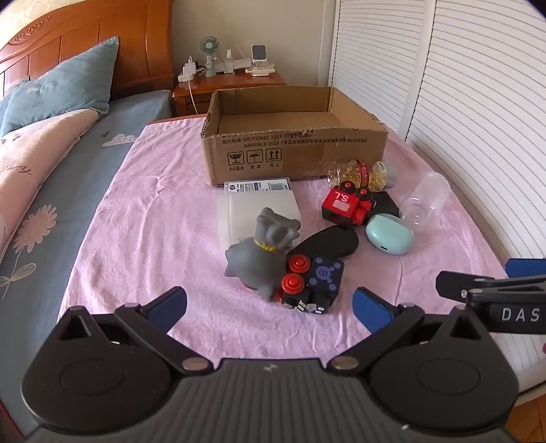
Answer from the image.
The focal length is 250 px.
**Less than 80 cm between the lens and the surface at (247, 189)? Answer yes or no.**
Yes

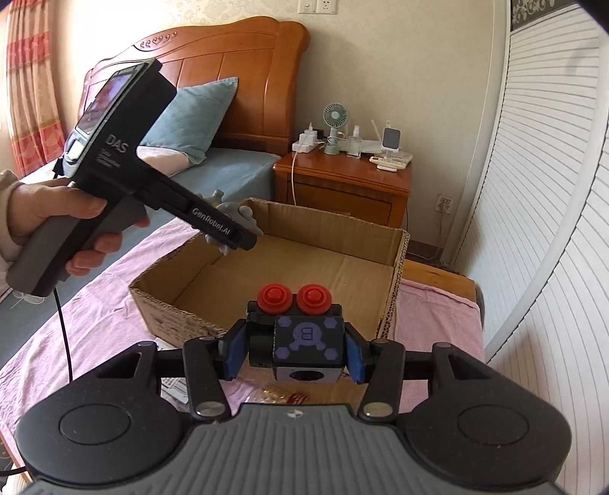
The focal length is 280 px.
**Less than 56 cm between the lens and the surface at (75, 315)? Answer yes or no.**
Yes

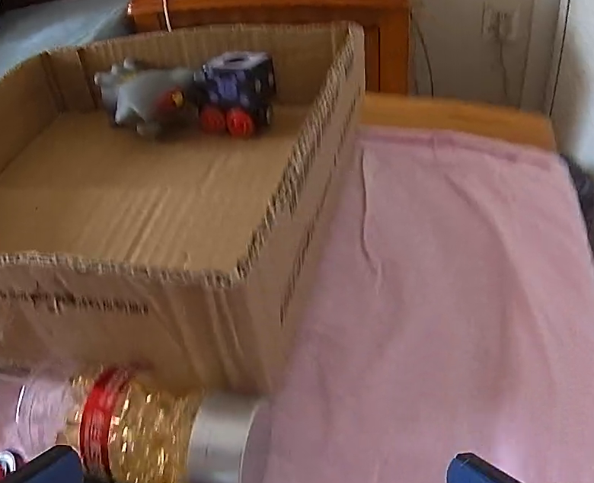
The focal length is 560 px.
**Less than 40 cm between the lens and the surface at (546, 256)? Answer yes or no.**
Yes

